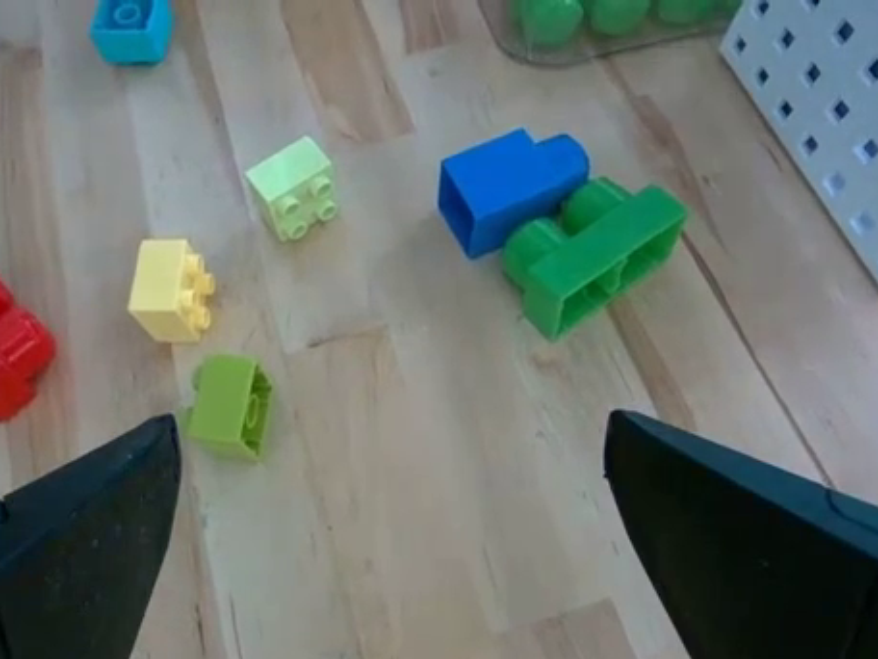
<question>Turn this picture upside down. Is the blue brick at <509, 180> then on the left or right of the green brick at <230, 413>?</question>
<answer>left</answer>
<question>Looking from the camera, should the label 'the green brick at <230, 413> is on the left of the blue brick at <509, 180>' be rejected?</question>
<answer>no</answer>
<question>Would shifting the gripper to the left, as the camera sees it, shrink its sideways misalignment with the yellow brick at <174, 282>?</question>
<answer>yes</answer>
